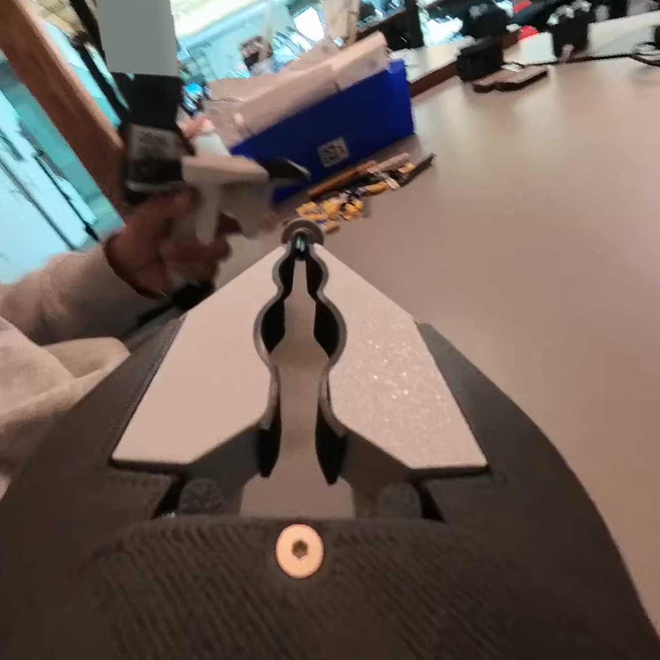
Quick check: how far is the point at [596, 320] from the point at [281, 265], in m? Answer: 0.181 metres.
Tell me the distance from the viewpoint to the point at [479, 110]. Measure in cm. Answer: 53.6 centimetres.
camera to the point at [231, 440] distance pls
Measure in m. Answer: 0.069 metres.
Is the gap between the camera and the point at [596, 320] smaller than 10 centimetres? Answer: No.
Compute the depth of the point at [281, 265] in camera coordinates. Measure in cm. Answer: 11.6 centimetres.
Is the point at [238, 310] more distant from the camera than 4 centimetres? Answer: Yes.
